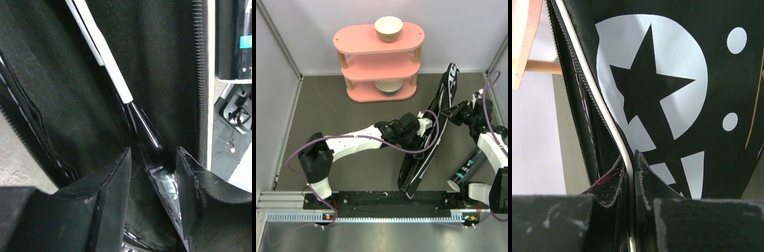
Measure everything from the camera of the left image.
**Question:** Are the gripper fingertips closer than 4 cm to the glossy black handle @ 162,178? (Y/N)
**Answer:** Y.

